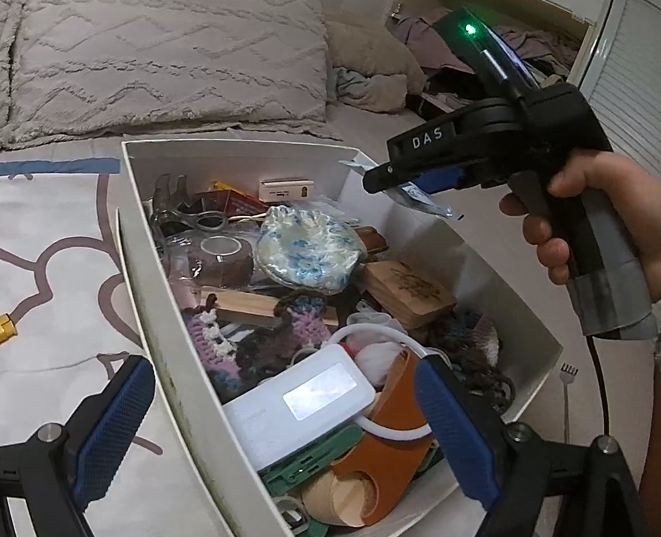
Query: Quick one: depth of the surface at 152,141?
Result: 9.8 in
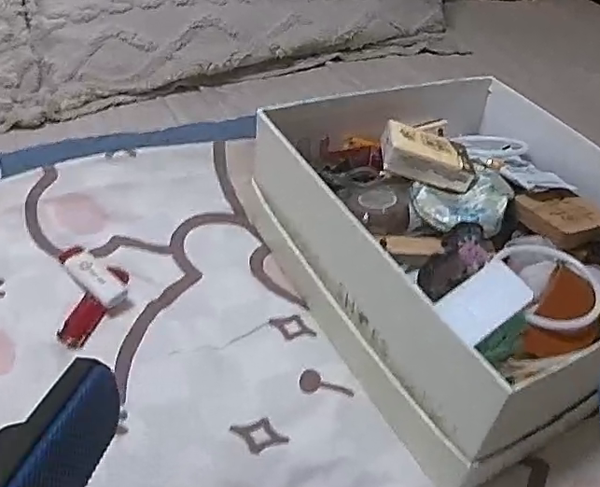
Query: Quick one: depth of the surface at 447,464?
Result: 12.4 in
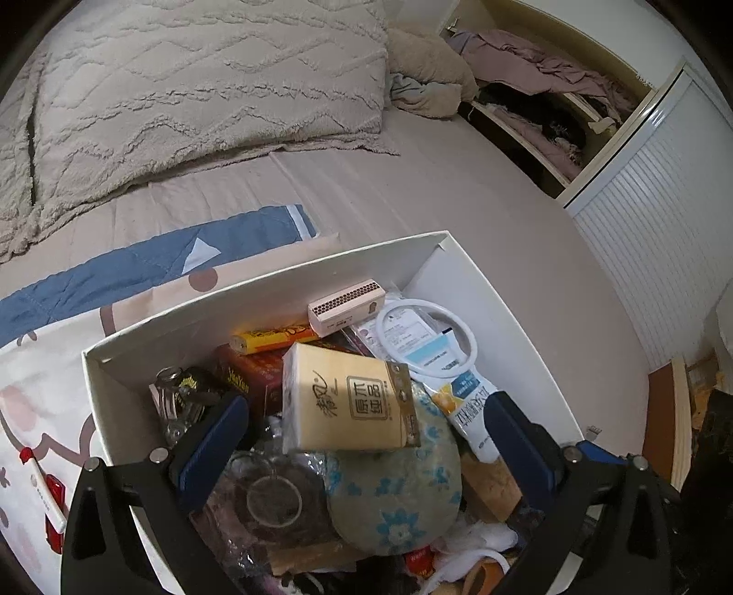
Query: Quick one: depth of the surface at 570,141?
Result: 26.7 in
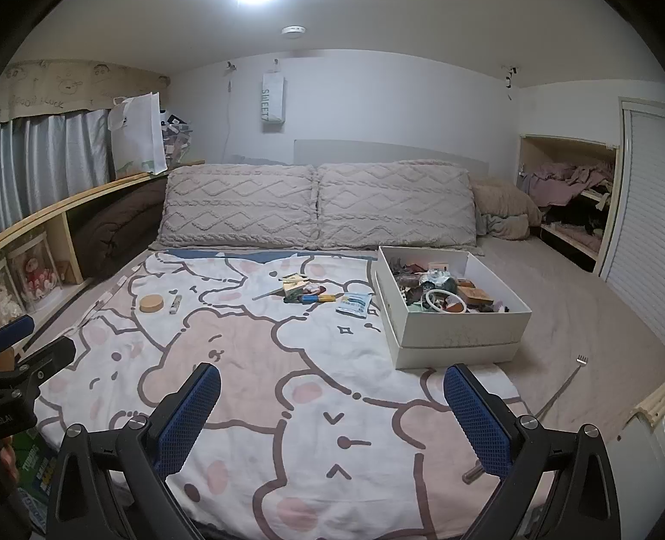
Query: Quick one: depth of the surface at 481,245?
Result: 41.3 in
